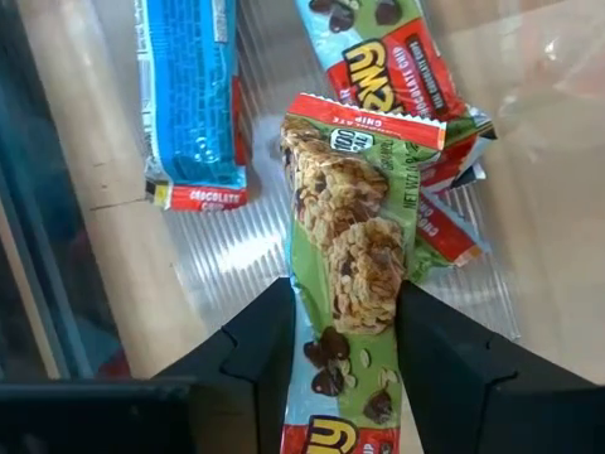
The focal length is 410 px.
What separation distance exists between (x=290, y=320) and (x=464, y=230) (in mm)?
64

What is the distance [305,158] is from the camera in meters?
0.101

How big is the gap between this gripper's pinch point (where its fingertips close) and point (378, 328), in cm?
1.8

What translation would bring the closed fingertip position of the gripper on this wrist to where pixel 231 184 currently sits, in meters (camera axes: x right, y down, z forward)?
(-0.039, -0.035, 0.039)

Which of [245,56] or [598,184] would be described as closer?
[598,184]

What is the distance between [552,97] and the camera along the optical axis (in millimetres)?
126

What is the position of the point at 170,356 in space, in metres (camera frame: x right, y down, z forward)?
(-0.061, 0.060, 0.191)

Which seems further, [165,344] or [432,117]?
[165,344]

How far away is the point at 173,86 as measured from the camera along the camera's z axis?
139 millimetres

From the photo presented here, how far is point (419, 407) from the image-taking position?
86 mm

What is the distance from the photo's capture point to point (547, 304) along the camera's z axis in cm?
13.8

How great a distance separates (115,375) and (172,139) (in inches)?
4.82

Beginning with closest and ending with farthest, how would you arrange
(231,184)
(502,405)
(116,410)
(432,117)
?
1. (116,410)
2. (502,405)
3. (432,117)
4. (231,184)

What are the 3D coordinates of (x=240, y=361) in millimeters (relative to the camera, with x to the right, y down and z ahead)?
(-10, 21, 64)

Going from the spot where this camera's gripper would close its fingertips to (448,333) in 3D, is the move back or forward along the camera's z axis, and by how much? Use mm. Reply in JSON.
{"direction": "back", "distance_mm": 34}

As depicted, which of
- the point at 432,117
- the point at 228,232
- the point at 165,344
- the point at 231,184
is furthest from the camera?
the point at 165,344

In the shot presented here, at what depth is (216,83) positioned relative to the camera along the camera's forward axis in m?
0.140

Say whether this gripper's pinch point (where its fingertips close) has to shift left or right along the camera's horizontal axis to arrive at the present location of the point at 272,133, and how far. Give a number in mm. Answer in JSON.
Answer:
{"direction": "left", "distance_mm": 24}

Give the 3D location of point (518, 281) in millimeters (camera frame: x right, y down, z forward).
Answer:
(75, 19, 140)

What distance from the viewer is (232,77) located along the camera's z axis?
14.3cm

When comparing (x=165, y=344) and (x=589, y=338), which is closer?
(x=589, y=338)

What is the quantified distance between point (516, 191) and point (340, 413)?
93 millimetres

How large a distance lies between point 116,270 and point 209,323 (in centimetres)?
5.1

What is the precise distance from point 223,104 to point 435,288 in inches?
3.93

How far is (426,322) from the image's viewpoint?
3.17 inches

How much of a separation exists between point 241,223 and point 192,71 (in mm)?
59

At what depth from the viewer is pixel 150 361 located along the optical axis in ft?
0.640
